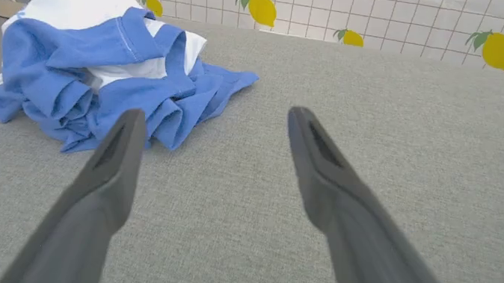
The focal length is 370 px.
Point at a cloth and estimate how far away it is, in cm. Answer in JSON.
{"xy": [50, 53], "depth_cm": 29.9}
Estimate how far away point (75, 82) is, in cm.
28.4
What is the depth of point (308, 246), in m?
0.23
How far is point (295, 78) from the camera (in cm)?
39.4
